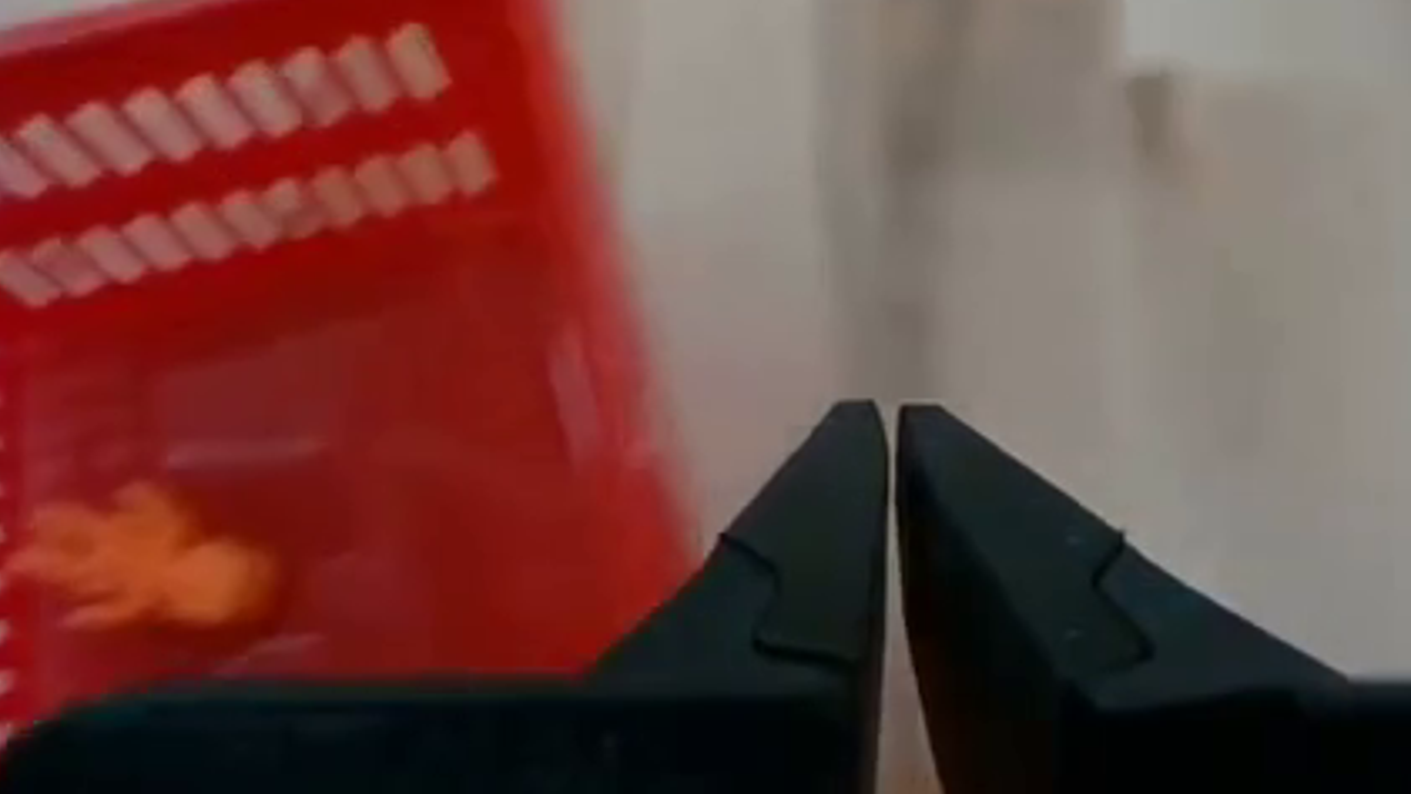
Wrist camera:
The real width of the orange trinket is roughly 2.1 cm.
